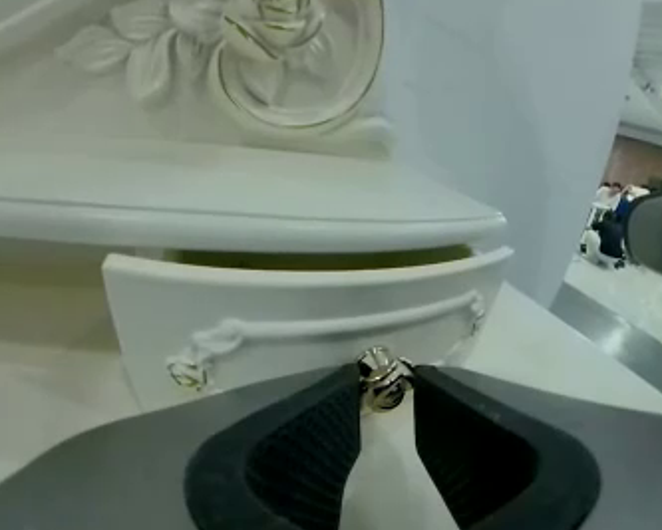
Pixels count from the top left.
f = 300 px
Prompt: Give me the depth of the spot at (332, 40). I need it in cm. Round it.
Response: Roughly 18 cm.

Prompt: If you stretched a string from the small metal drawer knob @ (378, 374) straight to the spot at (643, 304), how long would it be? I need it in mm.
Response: Looks like 3498 mm.

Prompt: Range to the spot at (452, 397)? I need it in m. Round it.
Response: It's roughly 0.08 m from the lens.

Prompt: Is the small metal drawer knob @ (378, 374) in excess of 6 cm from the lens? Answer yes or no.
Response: yes

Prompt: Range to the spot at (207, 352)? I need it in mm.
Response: Roughly 102 mm.

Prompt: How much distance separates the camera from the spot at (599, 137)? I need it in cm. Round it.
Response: 37 cm, roughly.

